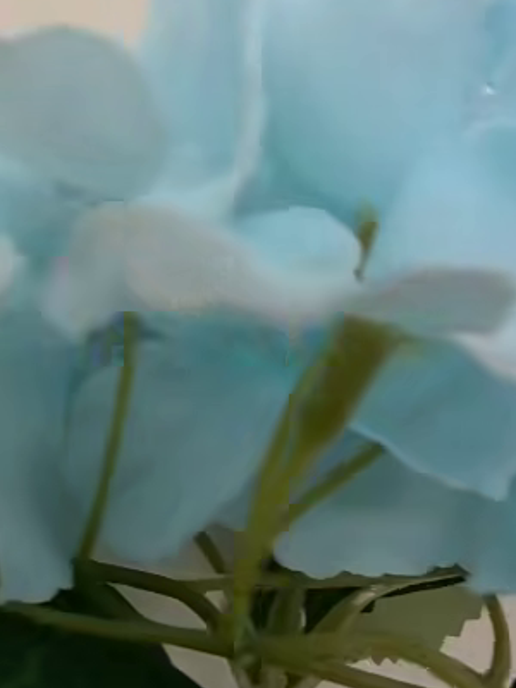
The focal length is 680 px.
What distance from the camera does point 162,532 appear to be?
0.289 feet

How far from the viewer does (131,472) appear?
0.286 feet

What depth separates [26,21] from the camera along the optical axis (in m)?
0.104

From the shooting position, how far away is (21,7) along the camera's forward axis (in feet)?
0.339
